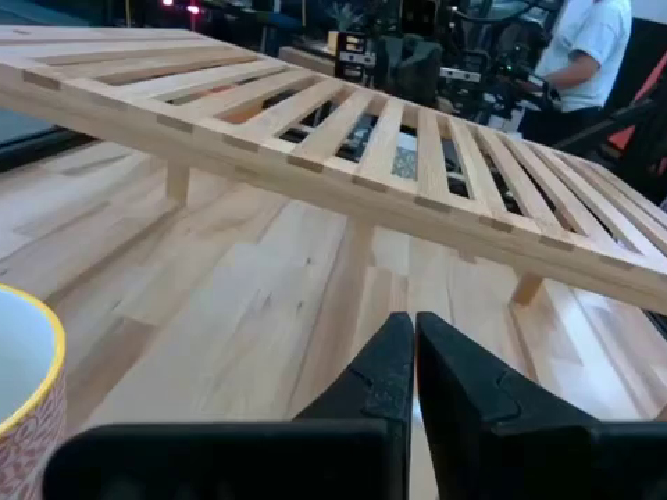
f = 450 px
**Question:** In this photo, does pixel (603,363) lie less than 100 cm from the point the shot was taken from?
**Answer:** Yes.

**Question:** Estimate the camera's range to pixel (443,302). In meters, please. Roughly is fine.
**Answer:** Roughly 0.46 m.

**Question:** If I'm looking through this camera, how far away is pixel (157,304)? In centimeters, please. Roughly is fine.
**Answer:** Roughly 36 cm.

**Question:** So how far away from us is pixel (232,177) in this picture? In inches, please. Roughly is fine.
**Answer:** Roughly 8 in.

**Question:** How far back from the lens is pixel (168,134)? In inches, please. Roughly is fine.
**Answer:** Roughly 8 in.

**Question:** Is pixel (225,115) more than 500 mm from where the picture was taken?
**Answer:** No.

